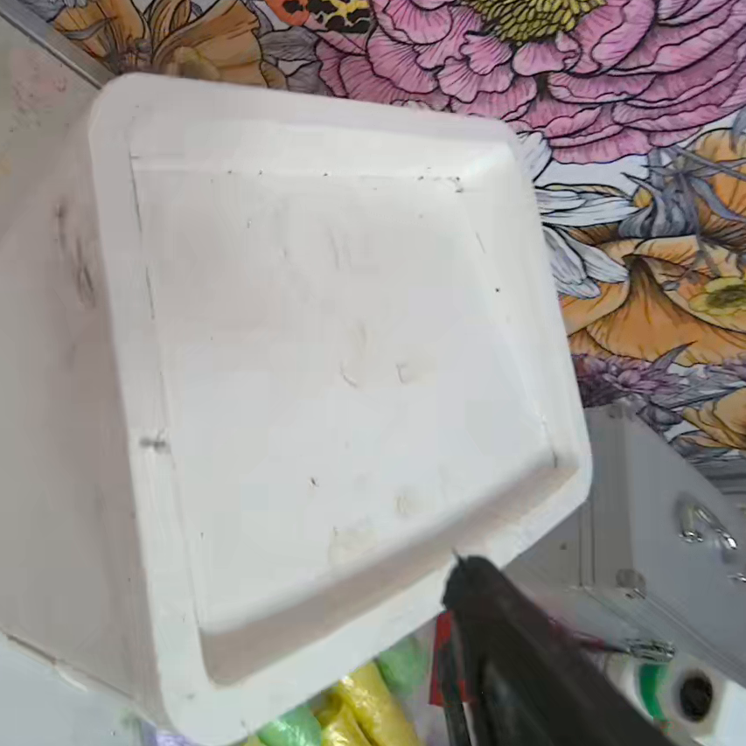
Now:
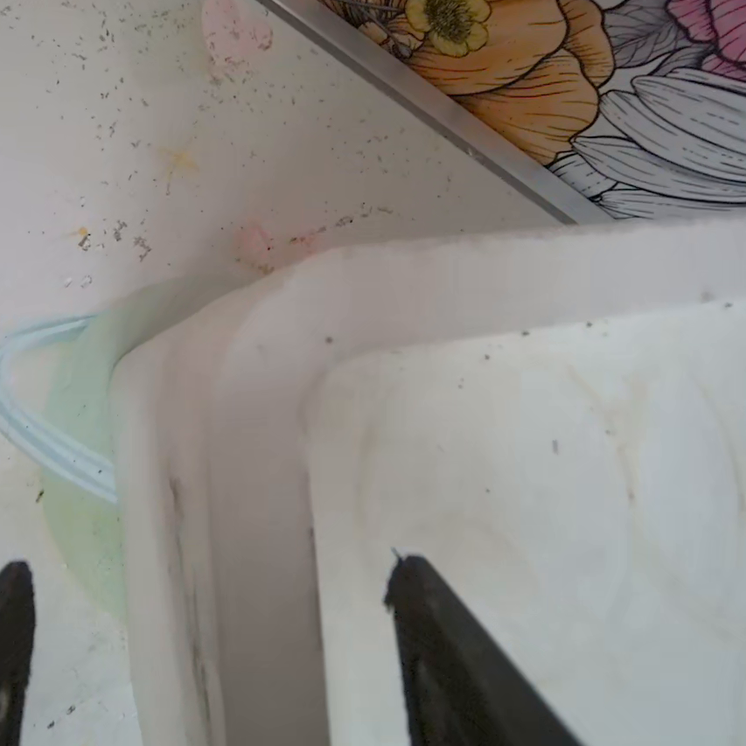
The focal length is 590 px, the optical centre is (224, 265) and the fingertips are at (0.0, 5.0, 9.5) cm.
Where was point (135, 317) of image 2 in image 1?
out of view
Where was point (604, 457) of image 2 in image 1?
[272, 232]
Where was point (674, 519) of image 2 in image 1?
[307, 265]
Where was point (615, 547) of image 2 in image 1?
[280, 273]
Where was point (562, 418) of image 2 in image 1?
[251, 211]
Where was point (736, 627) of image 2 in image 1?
[338, 314]
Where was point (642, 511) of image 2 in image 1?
[291, 259]
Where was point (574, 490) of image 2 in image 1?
[267, 251]
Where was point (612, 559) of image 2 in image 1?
[279, 278]
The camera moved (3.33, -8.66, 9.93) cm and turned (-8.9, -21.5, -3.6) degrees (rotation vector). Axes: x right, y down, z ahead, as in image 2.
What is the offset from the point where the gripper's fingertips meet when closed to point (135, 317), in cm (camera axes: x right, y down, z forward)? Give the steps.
Match in image 1: out of view, so can't triangulate
Depth by eye ≈ 34.8 cm
Right of the camera ≈ -5.3 cm
Down from the camera ≈ 2.9 cm
From the fingertips = (right, down, depth) - fingertips = (-5.3, 2.9, 34.8) - (0.0, 5.0, 9.5) = (-5.3, -2.1, 25.3) cm
Would the fingertips close on that exact spot? no
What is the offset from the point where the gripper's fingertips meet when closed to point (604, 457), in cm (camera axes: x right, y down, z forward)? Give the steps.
Match in image 1: (272, 232)
Lens distortion: small
With the camera's turn undone = (272, 232) rotated by (8.9, 21.5, 3.6) degrees = (524, 140)
Parallax in y = 140 - 457 = -317 px
Pixels from centre = 140 - 265 = -125 px
Depth = (focal length × move down - pixels from centre × move ahead) / parallax = (590 × (-8.66) - (-125) × 9.93) / (-317) = (-5109.4 - (-1241.25)) / (-317) = -3868.15 / (-317) = 12.2 cm
Right of the camera ≈ 7.9 cm
Down from the camera ≈ 3.7 cm
From the fingertips = (right, down, depth) - fingertips = (7.9, 3.7, 12.2) - (0.0, 5.0, 9.5) = (7.9, -1.3, 2.7) cm
Would the fingertips close on that exact spot? no
